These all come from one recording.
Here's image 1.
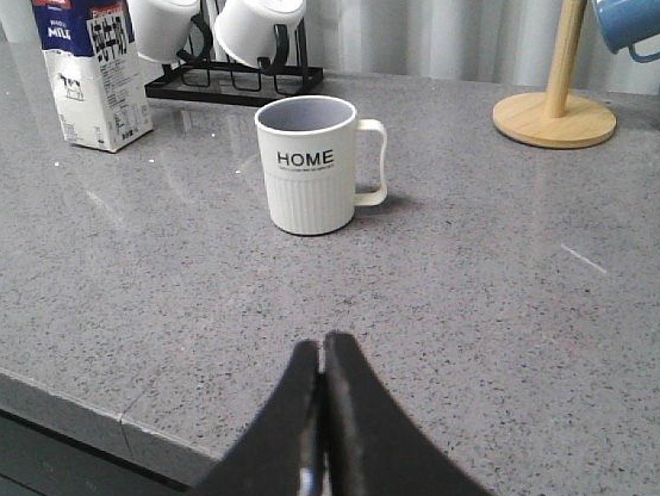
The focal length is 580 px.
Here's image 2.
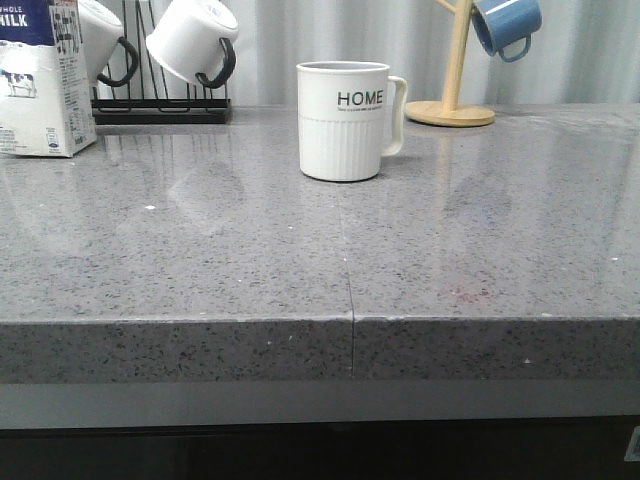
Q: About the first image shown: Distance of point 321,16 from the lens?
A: 0.790 meters
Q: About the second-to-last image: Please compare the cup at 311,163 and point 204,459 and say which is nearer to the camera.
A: point 204,459
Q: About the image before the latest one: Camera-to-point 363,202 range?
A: 0.498 meters
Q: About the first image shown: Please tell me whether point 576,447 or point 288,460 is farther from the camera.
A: point 576,447
